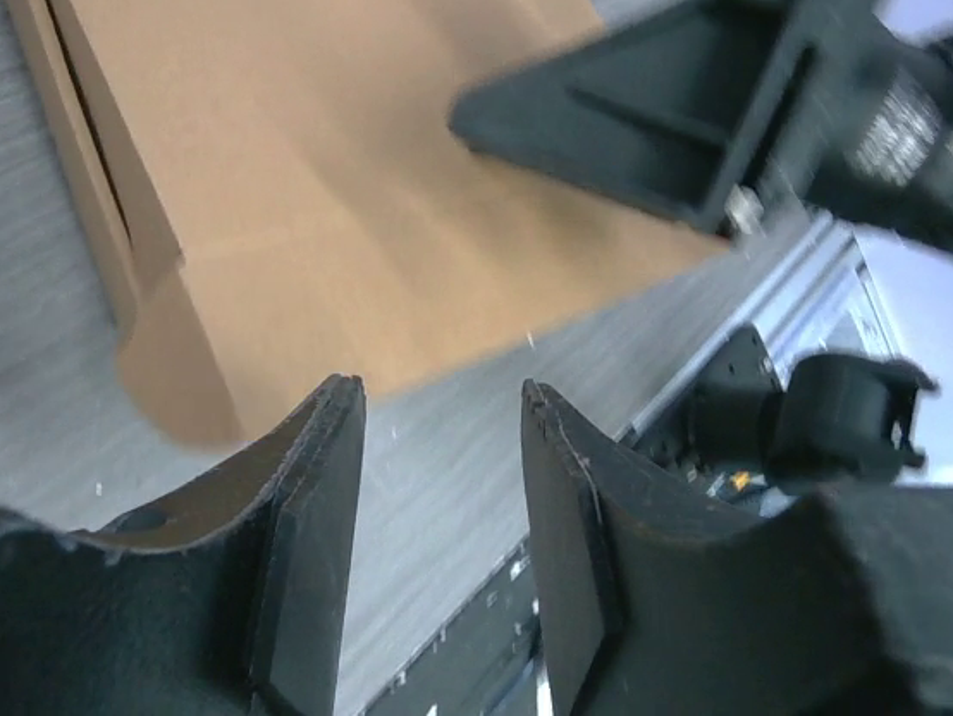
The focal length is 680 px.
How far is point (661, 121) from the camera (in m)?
0.180
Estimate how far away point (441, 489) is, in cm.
37.9
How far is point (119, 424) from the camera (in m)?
0.292
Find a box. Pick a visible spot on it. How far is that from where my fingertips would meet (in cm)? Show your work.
Where the fingertips would meet: at (440, 389), depth ≈ 14.9 cm
Box: at (250, 57), depth ≈ 24.2 cm
Ahead = object depth - fingertip depth = 24.2 - 14.9 = 9.3 cm
Right of the fingertips ≈ -7.1 cm
Down from the fingertips ≈ -10.8 cm
Distance = √(ahead² + right² + down²) = √(9.3² + (-7.1)² + (-10.8)²) = 15.9 cm
